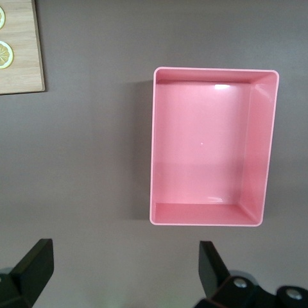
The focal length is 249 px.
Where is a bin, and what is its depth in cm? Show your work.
Location: (263, 147)
Opposite edges: (151, 145), (270, 149)
Size in pixels = sqrt((270 - 151)**2 + (149 - 145)**2) = 119 px
Real size ~ 25.8 cm
Distance = focal length * real size / size in pixels = 249 * 25.8 / 119 = 54.0 cm
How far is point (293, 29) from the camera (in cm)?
54.7
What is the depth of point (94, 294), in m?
0.669
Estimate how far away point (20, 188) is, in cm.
61.4
